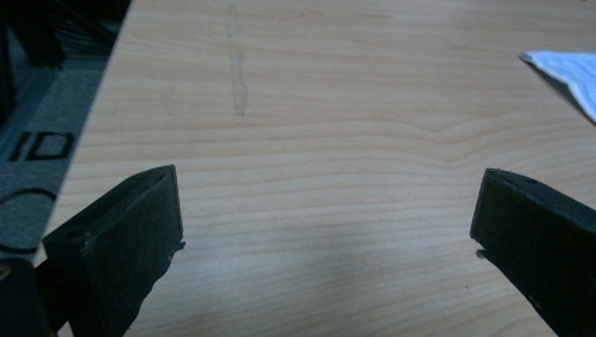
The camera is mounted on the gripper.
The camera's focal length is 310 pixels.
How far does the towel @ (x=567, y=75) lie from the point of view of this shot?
Approx. 25.2 centimeters
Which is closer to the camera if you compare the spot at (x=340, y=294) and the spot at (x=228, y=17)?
The spot at (x=340, y=294)
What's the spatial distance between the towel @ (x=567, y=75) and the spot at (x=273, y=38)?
Approx. 24.6 centimeters
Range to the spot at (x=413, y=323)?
Approx. 11.0 centimeters
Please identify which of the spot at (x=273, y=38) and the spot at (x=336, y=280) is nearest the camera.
The spot at (x=336, y=280)
